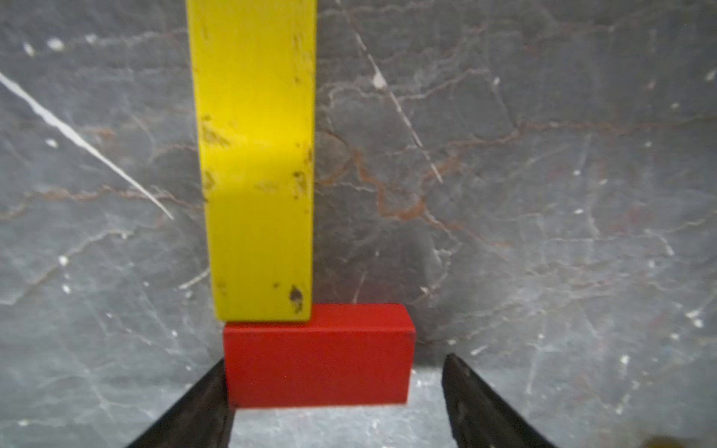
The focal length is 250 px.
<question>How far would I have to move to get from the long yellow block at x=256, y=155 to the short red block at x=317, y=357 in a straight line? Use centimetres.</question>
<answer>about 5.7 centimetres</answer>
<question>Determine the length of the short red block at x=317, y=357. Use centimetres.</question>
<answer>about 5.7 centimetres</answer>
